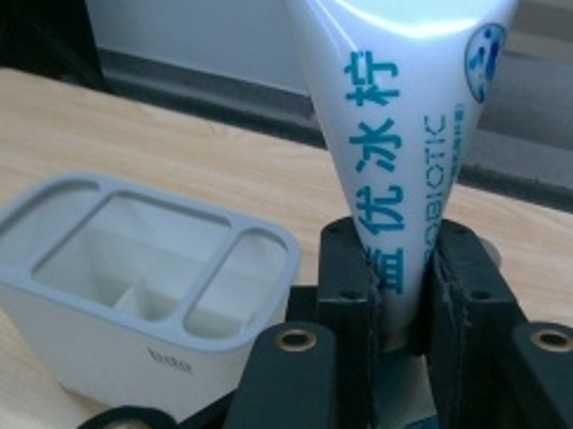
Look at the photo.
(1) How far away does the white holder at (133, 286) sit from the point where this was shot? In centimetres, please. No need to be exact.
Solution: It's 32cm away.
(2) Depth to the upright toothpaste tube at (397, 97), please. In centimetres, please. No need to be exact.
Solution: The camera is 7cm from the upright toothpaste tube at (397, 97).
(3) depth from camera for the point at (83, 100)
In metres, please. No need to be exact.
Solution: It's about 0.56m away.
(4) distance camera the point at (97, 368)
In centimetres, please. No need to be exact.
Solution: 27cm, roughly.
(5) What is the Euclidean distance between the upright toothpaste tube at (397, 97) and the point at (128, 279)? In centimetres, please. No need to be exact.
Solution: 27cm or so.
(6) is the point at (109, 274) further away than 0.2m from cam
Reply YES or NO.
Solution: YES
